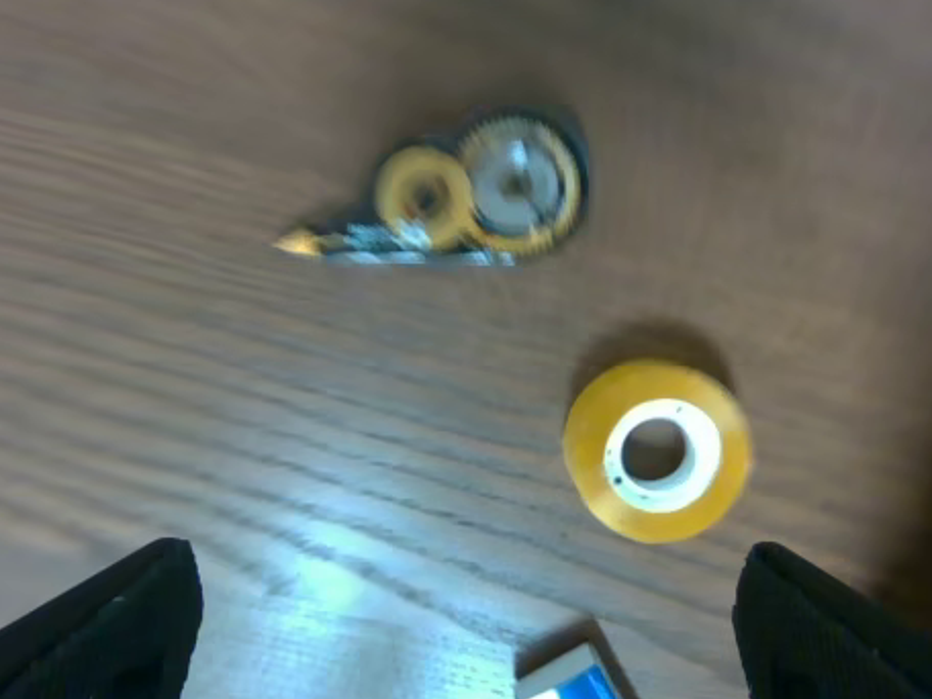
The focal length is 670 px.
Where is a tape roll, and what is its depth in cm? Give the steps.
Position in the image: (659, 511)
Edge pixels: (617, 366), (701, 532)
Span in the image = √((701 − 617)² + (532 − 366)²) = 186 px
True span ≈ 5.8 cm
Distance = focal length × true span ÷ span in the image = 670 × 5.8 ÷ 186 = 20.9 cm
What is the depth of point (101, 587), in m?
0.076
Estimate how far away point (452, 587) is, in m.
0.228
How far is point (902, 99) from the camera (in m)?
0.213
